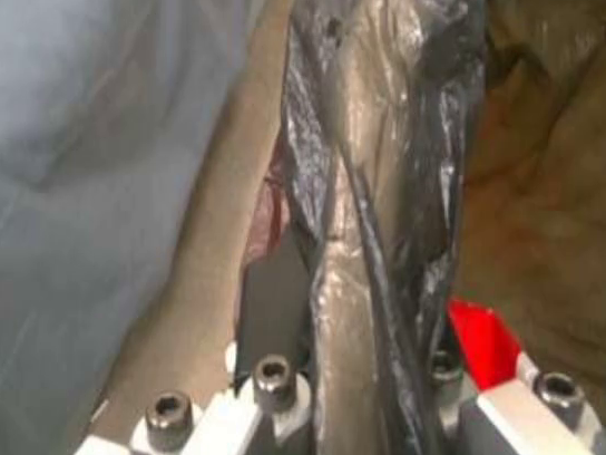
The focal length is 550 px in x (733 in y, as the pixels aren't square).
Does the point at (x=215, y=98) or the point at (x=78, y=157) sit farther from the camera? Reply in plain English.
Of the point at (x=215, y=98) and the point at (x=78, y=157), the one farther from the camera is the point at (x=215, y=98).
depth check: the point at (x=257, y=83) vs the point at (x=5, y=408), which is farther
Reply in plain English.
Comparing the point at (x=257, y=83) with the point at (x=5, y=408), the object at greater depth is the point at (x=257, y=83).
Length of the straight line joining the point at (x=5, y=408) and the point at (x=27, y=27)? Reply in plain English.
The 3D distance between the point at (x=5, y=408) and the point at (x=27, y=27) comes to 218 millimeters.
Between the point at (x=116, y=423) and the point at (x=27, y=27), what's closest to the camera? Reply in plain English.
For the point at (x=116, y=423) versus the point at (x=27, y=27), closer to the camera is the point at (x=27, y=27).
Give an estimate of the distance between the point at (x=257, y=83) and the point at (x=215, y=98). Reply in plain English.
The straight-line distance between the point at (x=257, y=83) and the point at (x=215, y=98) is 247 millimeters.
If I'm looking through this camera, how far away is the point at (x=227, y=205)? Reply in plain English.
The distance between the lens and the point at (x=227, y=205) is 737 millimeters.
